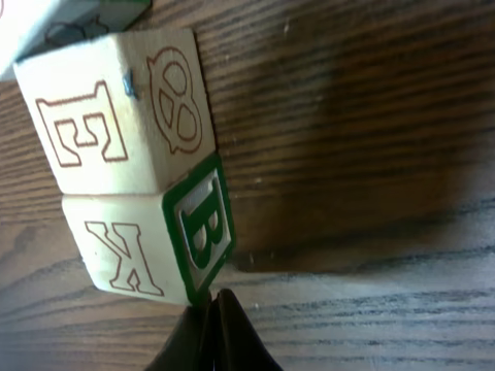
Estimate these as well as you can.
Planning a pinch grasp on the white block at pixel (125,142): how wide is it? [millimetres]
39 millimetres
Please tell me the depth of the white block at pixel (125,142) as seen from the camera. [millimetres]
Estimated at 65 millimetres.
